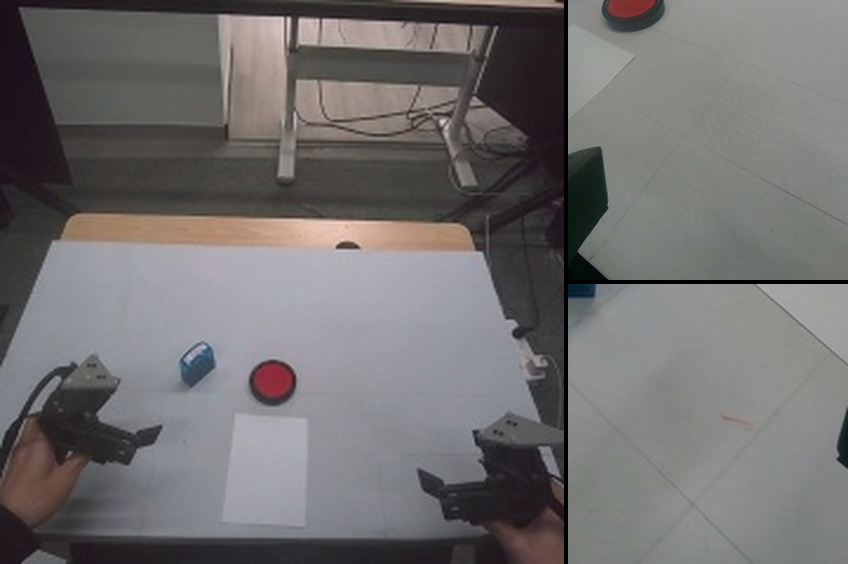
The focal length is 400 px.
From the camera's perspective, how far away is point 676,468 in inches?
6.41

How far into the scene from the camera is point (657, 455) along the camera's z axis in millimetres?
163

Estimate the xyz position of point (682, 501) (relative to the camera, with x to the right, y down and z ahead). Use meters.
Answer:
(-0.011, 0.030, 0.159)

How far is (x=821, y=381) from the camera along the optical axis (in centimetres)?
19.8

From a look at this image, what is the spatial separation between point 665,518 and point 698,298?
0.350ft

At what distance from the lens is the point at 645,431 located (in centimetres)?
16.5

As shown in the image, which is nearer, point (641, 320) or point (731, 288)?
point (641, 320)

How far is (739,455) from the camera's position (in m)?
0.173

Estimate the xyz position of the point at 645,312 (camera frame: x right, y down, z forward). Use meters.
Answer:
(-0.030, -0.052, 0.186)

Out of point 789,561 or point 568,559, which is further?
point 789,561

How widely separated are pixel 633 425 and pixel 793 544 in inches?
3.02

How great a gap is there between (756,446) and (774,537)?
3.7 centimetres

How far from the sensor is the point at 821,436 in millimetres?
187

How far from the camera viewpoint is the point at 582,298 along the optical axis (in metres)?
0.180

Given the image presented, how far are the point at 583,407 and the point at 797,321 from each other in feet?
0.369

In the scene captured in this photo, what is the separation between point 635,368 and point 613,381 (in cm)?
1.2

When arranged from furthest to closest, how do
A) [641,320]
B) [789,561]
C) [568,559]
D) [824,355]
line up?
1. [824,355]
2. [641,320]
3. [789,561]
4. [568,559]

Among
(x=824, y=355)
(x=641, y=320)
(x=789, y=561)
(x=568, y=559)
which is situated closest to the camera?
(x=568, y=559)

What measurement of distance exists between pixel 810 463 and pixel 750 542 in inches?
1.71

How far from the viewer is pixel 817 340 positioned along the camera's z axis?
207 millimetres

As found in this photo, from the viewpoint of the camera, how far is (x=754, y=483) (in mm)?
171

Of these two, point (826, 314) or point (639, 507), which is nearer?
point (639, 507)

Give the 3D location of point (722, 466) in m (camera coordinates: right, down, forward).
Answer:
(0.005, 0.017, 0.169)
